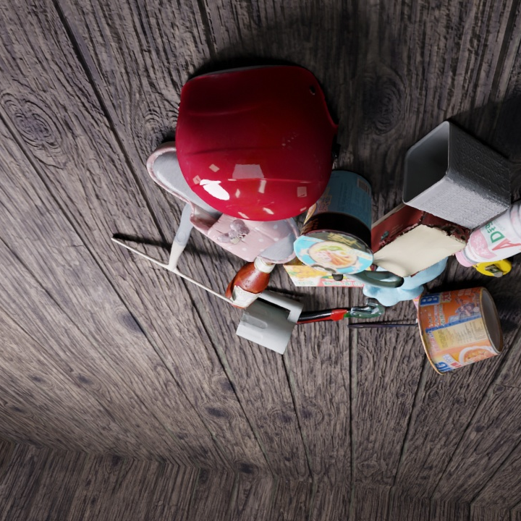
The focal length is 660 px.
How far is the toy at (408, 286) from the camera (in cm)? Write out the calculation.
Edges: (363, 293), (446, 265)
Physical size ~ 14.8 cm
Apparent size = sqrt((446 - 363)**2 + (293 - 265)**2) = 88 px
Depth = focal length * physical size / apparent size = 660 * 14.8 / 88 = 111.0 cm
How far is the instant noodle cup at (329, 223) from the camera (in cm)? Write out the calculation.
Edges: (335, 169), (335, 275)
Physical size ~ 15.0 cm
Apparent size = 275 - 169 = 106 px
Depth = focal length * physical size / apparent size = 660 * 15.0 / 106 = 93.4 cm
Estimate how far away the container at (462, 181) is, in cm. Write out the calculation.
Edges: (403, 174), (510, 174)
Physical size ~ 13.8 cm
Apparent size = 510 - 403 = 107 px
Depth = focal length * physical size / apparent size = 660 * 13.8 / 107 = 85.1 cm
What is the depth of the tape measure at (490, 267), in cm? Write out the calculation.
Edges: (473, 267), (511, 262)
Physical size ~ 6.2 cm
Apparent size = sqrt((511 - 473)**2 + (267 - 262)**2) = 38 px
Depth = focal length * physical size / apparent size = 660 * 6.2 / 38 = 107.7 cm
